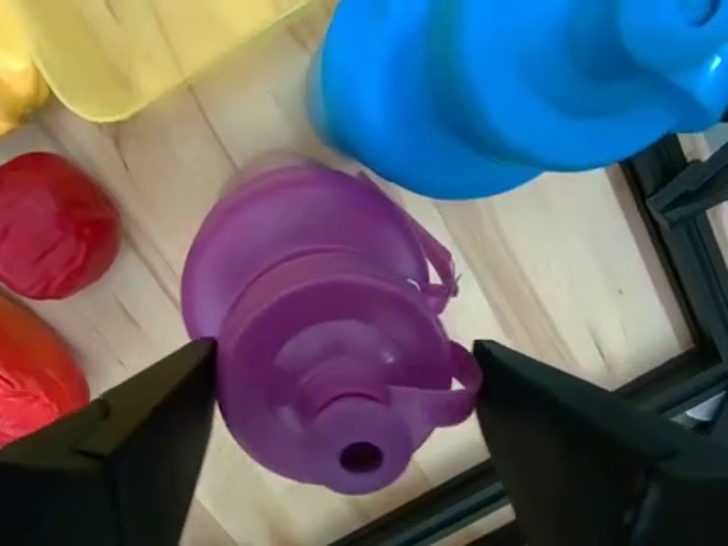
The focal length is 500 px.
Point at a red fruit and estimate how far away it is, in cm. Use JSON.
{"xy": [40, 217], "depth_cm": 20.5}
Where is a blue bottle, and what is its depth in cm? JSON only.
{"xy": [476, 93], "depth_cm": 8.1}
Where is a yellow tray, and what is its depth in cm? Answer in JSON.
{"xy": [120, 47], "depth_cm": 23.9}
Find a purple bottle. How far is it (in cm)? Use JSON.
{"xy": [313, 294], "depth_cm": 9.5}
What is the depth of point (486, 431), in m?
0.10
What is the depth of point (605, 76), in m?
0.07
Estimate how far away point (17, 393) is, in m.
0.23
